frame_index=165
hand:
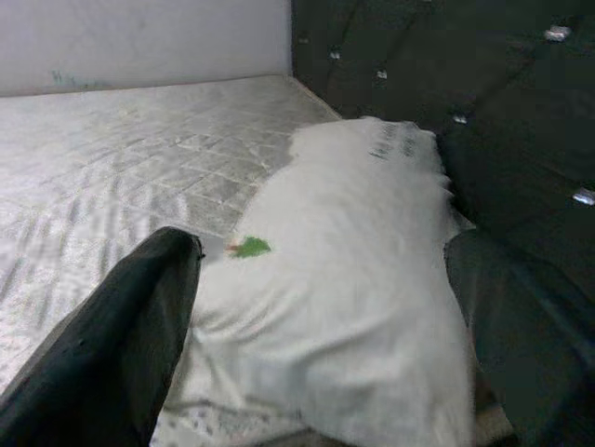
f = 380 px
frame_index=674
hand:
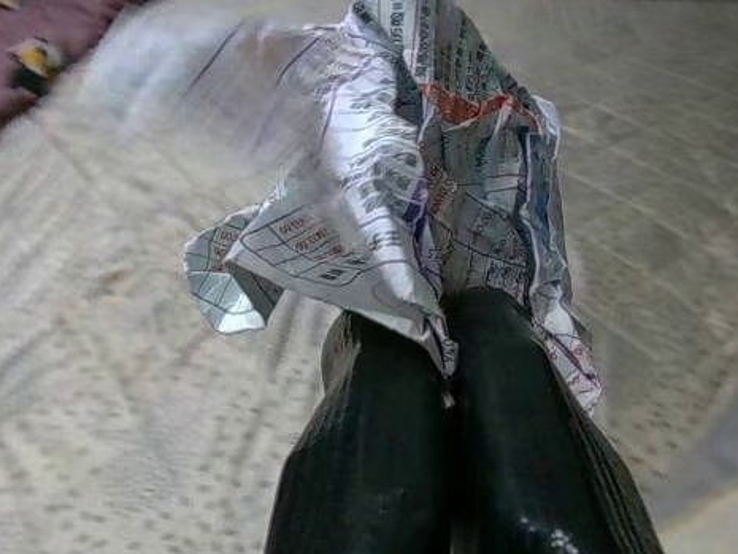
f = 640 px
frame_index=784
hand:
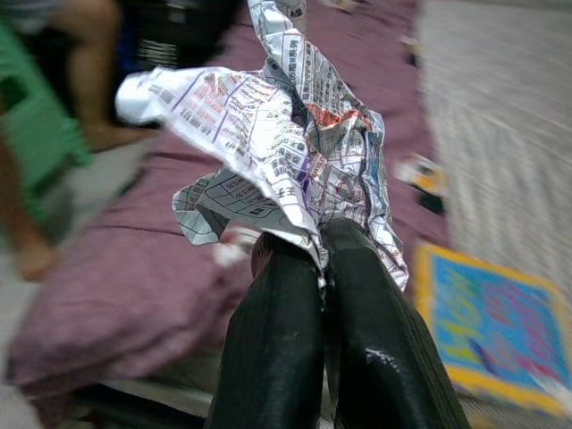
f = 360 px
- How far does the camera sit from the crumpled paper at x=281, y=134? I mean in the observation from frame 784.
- About 3.7 inches.
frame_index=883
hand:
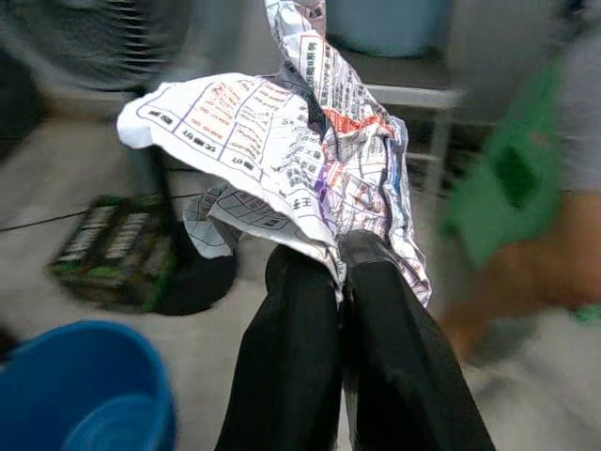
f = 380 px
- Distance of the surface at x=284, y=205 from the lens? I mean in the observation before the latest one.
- About 3.0 inches.
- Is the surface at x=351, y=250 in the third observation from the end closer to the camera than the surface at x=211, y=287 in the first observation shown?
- Yes.
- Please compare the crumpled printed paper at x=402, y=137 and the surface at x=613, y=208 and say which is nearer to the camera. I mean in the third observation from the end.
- The crumpled printed paper at x=402, y=137.
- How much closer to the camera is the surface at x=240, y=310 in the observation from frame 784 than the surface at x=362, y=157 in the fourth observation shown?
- 2.2 inches.
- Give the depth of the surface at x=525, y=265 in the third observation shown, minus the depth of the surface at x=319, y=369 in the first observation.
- 4.4 inches.
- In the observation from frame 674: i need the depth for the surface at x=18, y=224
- About 27.9 inches.
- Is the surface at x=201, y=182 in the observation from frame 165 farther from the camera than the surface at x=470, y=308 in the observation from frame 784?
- Yes.
